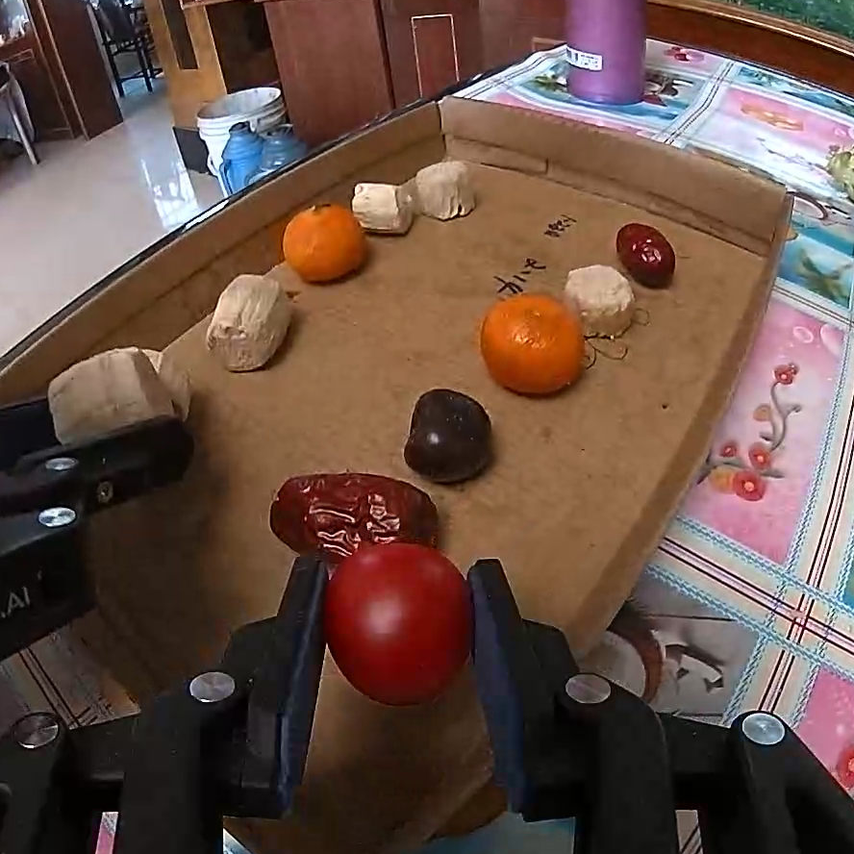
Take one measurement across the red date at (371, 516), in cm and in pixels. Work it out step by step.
True size: about 4.6 cm
Edges: (268, 521), (438, 514)
Apparent size = sqrt((438 - 268)^2 + (521 - 514)^2) = 170 px
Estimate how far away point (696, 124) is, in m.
0.349
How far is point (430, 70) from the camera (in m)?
1.300
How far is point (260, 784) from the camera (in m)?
0.064
